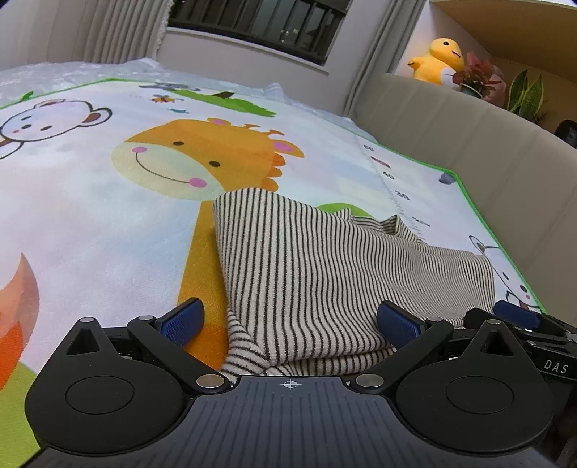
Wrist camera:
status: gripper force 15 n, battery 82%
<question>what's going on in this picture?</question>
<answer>a black gripper is at a striped piece of fabric lying on a colorful mat with cartoon animals, with a grey couch and a yellow toy in the background.</answer>
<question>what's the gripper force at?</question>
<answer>15 n</answer>
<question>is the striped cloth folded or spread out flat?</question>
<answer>it's folded up into a bundle.</answer>
<question>What's the distance from my viewpoint to pixel (291, 314) (cm)? Round it.</question>
<answer>I'd say 13 cm.</answer>
<question>Depth to the play mat located at (90, 216), please. Use cm. Round it.</question>
<answer>The play mat located at (90, 216) sits about 16 cm away.</answer>
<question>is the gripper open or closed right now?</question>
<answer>the gripper is open.</answer>
